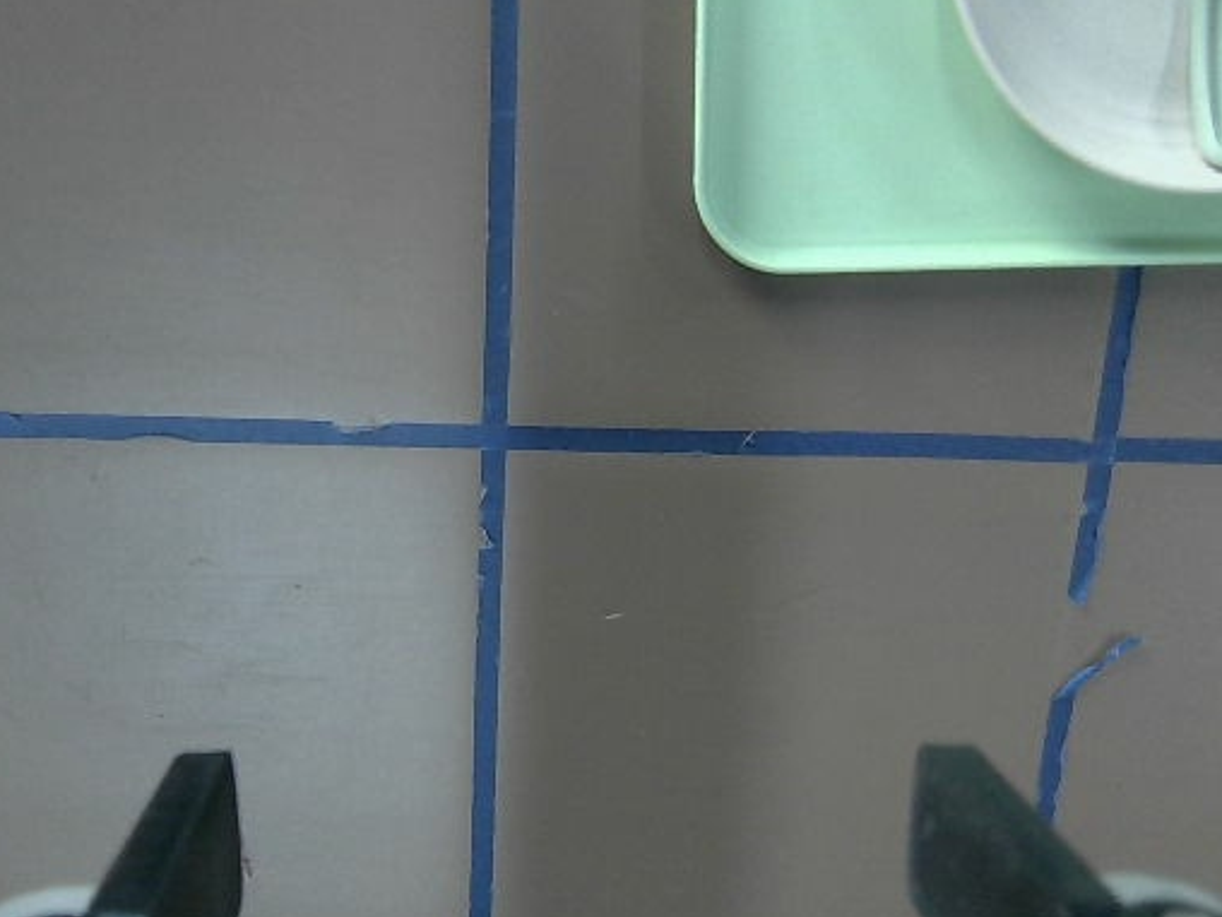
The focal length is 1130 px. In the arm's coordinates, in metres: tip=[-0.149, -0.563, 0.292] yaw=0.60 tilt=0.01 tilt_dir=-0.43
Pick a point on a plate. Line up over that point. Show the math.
Plate: pixel (1078, 15)
Spot straight below the gripper: (531, 444)
Gap right in the picture ≈ 0.197 m
Gap up in the picture ≈ 0.151 m
Picture right, in the arm's axes = (cos(yaw), sin(yaw)) = (cos(0.60), sin(0.60)) = (0.825, 0.565)
Picture up, in the arm's axes = (-sin(yaw), cos(yaw)) = (-0.565, 0.825)
Move = gap right × picture right + gap up × picture up = 0.197 × (0.825, 0.565) + 0.151 × (-0.565, 0.825) = (0.077, 0.236) m
New position = tip + move = (-0.149, -0.563) + (0.077, 0.236) = (-0.072, -0.327) m
Length of the move = √(0.077² + 0.236²) = 0.248 m
Lined up already (within 0.02 m)? 0.248 ≥ 0.02, so no
